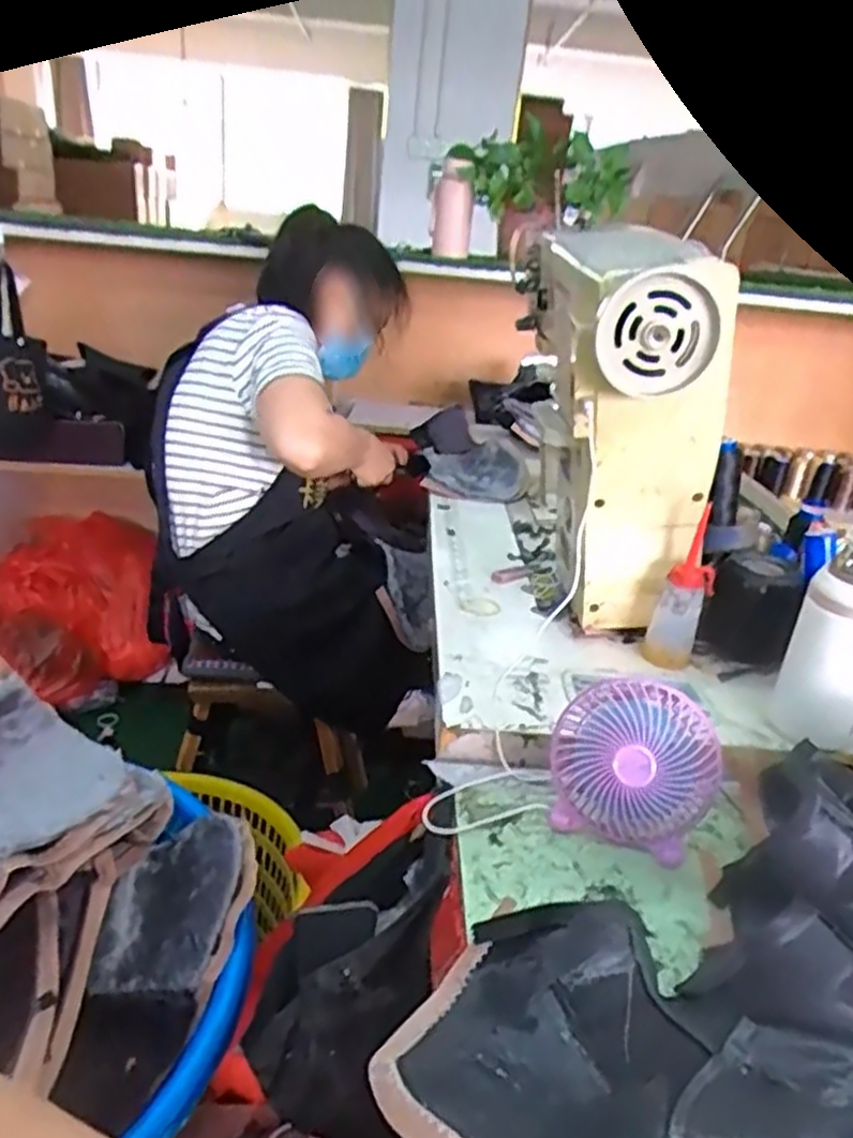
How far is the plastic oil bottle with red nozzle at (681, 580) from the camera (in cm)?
84.6
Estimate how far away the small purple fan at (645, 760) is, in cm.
64.2
